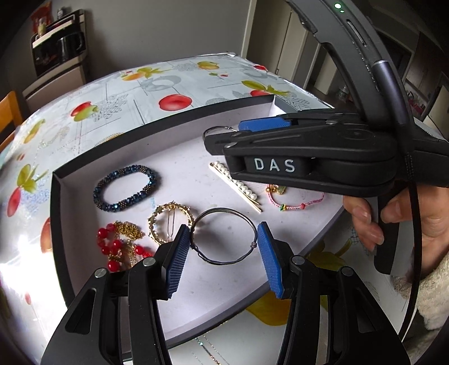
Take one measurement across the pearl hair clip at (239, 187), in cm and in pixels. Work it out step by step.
Actual size: about 6.5 cm
Opposite edges: (211, 162), (259, 205)
Size in the image = sqrt((259 - 211)^2 + (205 - 162)^2) = 64 px
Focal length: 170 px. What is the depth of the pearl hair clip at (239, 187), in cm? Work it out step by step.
Distance from the camera = focal length * actual size / size in the image = 170 * 6.5 / 64 = 17.3 cm
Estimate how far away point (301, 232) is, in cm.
14.7
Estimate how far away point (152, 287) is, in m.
0.06
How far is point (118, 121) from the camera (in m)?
0.21
